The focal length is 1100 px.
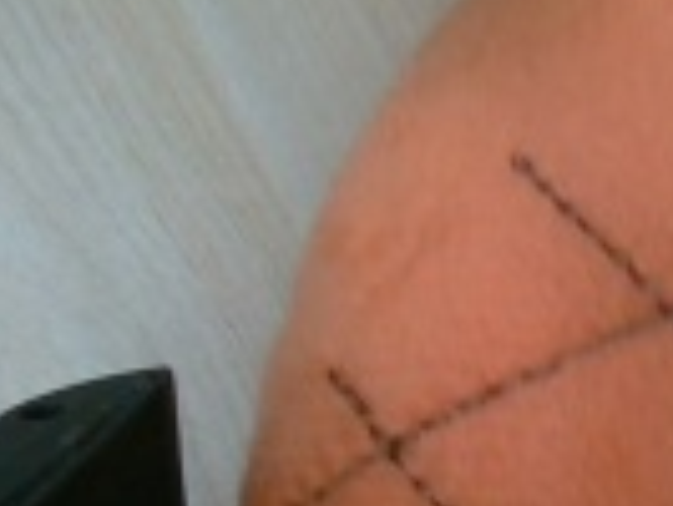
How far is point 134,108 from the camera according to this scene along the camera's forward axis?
143mm

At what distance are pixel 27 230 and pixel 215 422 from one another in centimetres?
3.3

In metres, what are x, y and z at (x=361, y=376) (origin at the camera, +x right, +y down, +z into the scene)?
(0.002, 0.009, 0.082)

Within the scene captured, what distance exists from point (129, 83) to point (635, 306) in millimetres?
86

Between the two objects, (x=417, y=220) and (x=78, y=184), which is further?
(x=78, y=184)

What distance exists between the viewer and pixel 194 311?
13.4 cm

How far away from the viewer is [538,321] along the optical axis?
0.08 meters

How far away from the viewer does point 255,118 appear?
0.457 ft

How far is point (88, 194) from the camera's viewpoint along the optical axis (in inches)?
5.55

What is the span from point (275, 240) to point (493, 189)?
55 millimetres

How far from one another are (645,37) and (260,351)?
6.3 cm

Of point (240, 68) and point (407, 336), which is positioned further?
point (240, 68)

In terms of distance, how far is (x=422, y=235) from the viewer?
0.08m

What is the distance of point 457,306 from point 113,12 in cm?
8.3

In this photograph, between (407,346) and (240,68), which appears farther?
(240,68)

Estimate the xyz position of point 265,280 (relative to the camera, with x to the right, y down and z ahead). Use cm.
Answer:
(-0.7, 0.3, 13.3)

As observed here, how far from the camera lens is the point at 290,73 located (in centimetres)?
14.0

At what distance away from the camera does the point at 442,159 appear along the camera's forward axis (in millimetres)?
88

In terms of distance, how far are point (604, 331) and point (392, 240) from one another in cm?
2.0

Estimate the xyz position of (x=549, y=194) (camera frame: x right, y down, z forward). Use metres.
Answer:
(0.016, -0.004, 0.080)

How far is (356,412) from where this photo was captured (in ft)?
0.27
